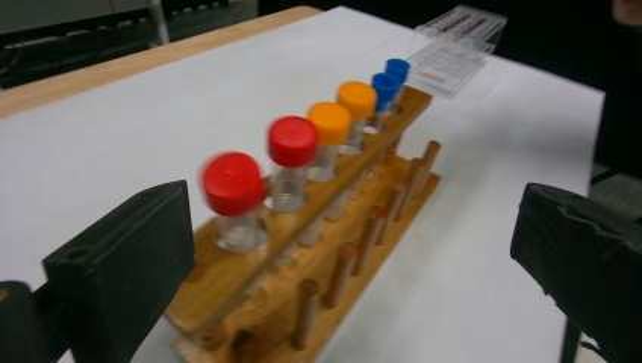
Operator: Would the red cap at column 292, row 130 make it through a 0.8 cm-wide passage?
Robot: no
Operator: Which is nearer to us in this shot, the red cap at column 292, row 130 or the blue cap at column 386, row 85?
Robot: I'd say the red cap.
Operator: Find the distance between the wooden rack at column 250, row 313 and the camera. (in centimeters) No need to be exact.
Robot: Estimated at 19 cm.
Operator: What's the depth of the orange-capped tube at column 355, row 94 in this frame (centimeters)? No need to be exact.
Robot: 17 cm or so.
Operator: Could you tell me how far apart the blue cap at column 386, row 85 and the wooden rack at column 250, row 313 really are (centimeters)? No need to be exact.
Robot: Roughly 16 cm in a straight line.
